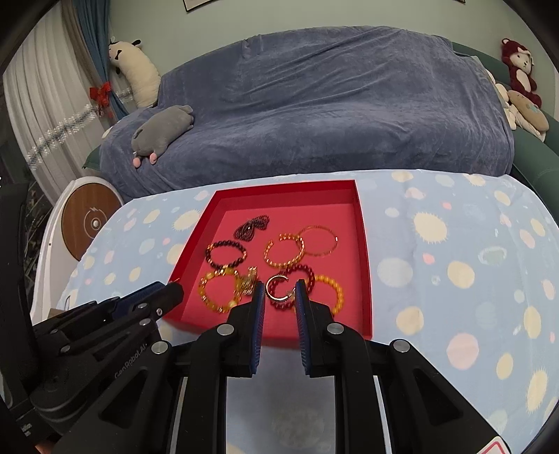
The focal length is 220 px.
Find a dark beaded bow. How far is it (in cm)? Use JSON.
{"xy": [245, 232], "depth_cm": 34.5}
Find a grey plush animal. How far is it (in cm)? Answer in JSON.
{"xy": [169, 123], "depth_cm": 97.6}
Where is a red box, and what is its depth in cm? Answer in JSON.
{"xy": [293, 207], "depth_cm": 37.0}
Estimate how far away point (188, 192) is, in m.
0.51
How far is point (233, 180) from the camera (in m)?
0.89
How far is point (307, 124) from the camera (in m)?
0.78
